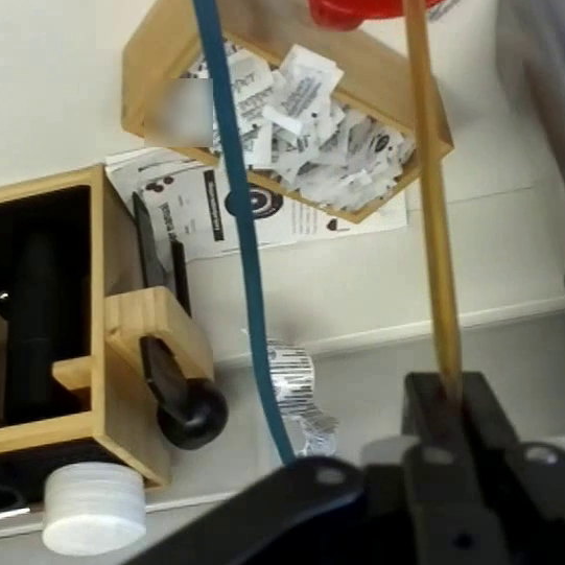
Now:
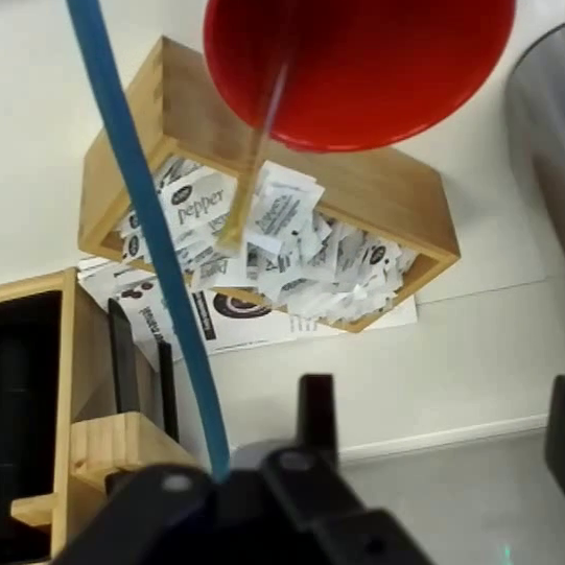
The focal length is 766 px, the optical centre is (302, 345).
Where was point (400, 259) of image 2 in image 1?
[401, 147]
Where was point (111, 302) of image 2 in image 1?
[134, 196]
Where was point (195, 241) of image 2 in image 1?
hidden
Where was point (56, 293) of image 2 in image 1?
[85, 187]
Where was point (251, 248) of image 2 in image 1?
[275, 129]
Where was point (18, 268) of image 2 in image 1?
[49, 163]
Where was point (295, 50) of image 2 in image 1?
out of view
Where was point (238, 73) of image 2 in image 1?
out of view
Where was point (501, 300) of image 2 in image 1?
[483, 207]
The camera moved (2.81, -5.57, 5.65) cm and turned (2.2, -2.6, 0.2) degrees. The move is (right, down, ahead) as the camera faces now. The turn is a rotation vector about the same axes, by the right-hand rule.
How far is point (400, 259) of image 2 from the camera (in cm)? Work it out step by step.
Match in image 1: (401, 147)
Lens distortion: small
Without the rotation = (401, 147) rotated by (-2.2, 2.6, -0.2) degrees = (435, 176)
Shift in y = 176 − 259 = -83 px
Pixels from centre = 176 − 345 = -169 px
Depth = (focal length × move down − pixels from centre × move ahead) / shift = (766 × (-5.57) − (-169) × 5.65) / (-83) = (-4266.62 − (-954.85)) / (-83) = -3311.77 / (-83) = 39.9 cm
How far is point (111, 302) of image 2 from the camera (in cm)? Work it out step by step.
Match in image 1: (134, 196)
Lens distortion: small
Without the rotation = (134, 196) rotated by (-2.2, 2.6, -0.2) degrees = (171, 228)
Shift in y = 228 − 302 = -74 px
Pixels from centre = 228 − 345 = -117 px
Depth = (focal length × move down − pixels from centre × move ahead) / shift = (766 × (-5.57) − (-117) × 5.65) / (-74) = (-4266.62 − (-661.05)) / (-74) = -3605.57 / (-74) = 48.7 cm
